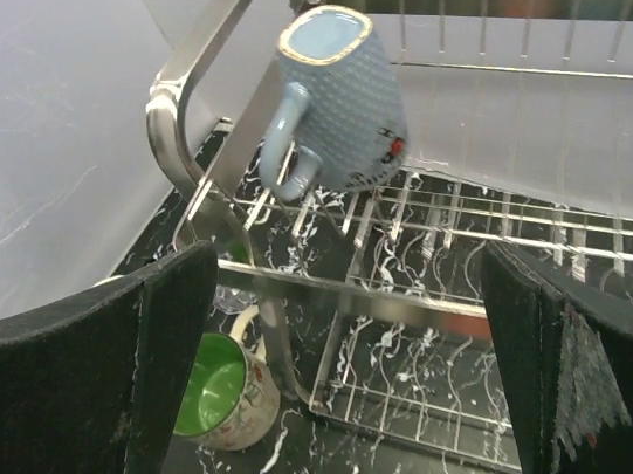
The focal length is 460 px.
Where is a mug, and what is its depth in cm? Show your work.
Pixel: (341, 111)
Edges: (332, 6), (332, 189)
Apparent size = 189 - 6 = 183 px
Real size ≈ 9.9 cm
Distance = focal length × real size / apparent size = 460 × 9.9 / 183 = 24.9 cm
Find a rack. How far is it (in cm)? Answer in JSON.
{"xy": [394, 248], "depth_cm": 63.1}
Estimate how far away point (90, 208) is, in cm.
65.8
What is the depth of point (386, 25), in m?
0.519
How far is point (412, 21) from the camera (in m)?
0.517
